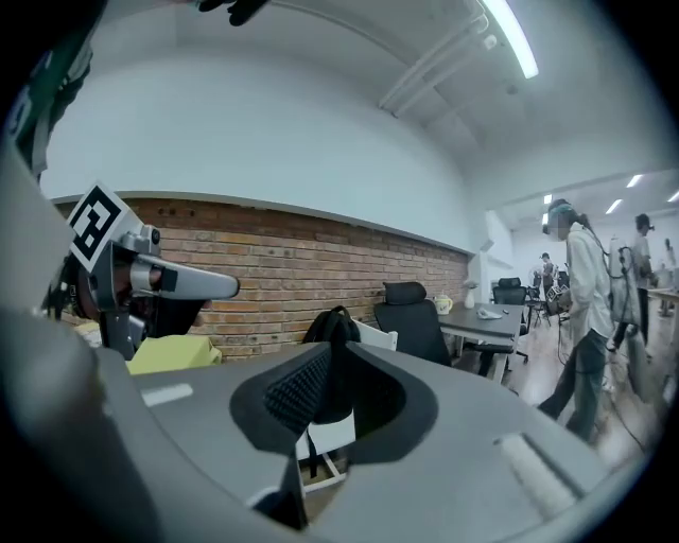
Please report the distance between the lens and pixel <477, 268>. Roughly is fine. Write numbers in words. Answer: one hundred eighty-five centimetres
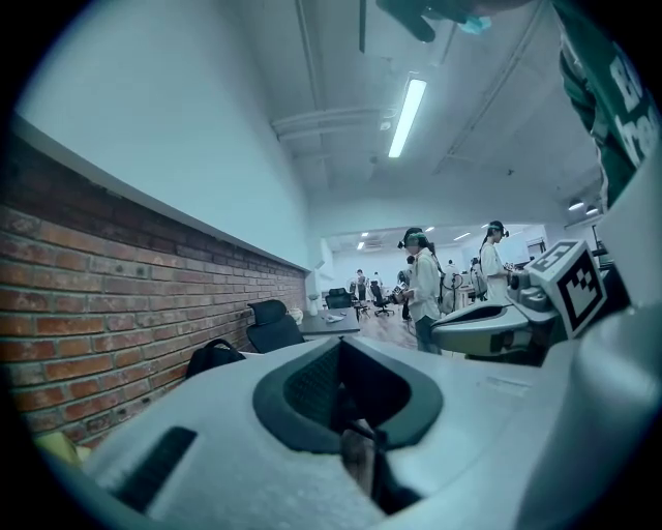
Please report the distance between the lens and pixel <215, 342>. Roughly is fine. Write numbers in words. Answer: fifty-two centimetres
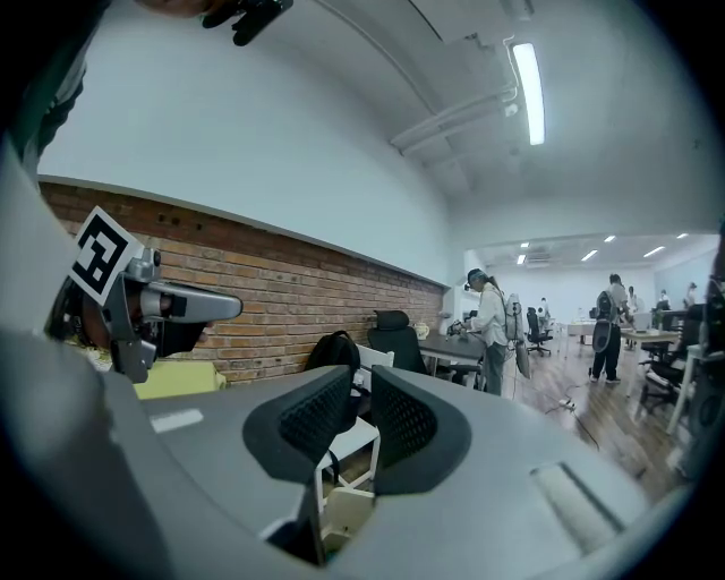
Please report the distance between the lens and pixel <398, 280>. Roughly is fine. Write numbers in words. Answer: one hundred seventy centimetres
